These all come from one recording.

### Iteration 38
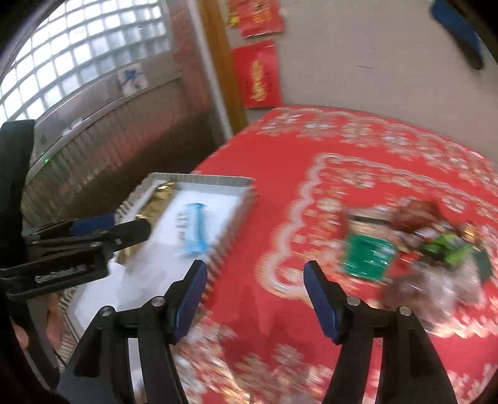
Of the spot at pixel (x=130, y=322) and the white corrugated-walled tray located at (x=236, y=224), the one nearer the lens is the spot at pixel (x=130, y=322).

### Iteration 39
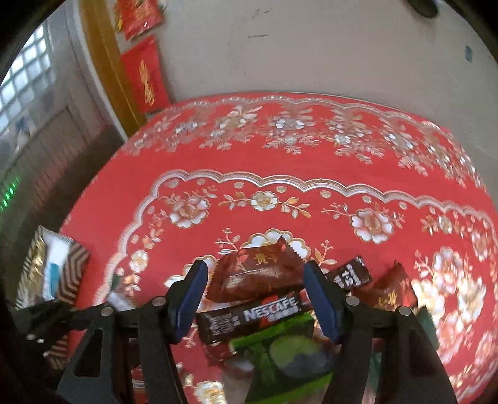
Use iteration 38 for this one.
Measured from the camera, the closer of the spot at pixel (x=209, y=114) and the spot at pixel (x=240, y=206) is the spot at pixel (x=240, y=206).
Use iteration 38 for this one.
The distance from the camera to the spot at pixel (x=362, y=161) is 300 millimetres.
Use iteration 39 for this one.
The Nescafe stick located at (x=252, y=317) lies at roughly 122 millimetres from the camera.
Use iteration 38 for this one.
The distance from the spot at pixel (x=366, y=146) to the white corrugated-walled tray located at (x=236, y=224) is 317 millimetres.
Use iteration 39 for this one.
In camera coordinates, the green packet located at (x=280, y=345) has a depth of 92 millimetres.
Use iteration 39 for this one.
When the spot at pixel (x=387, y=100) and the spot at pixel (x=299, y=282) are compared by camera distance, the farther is the spot at pixel (x=387, y=100).
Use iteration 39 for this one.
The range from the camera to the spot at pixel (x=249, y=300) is 134 millimetres.
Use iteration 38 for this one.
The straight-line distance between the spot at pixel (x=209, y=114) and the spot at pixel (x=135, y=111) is 298 millimetres.
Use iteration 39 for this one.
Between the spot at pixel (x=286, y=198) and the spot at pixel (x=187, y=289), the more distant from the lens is the spot at pixel (x=286, y=198).
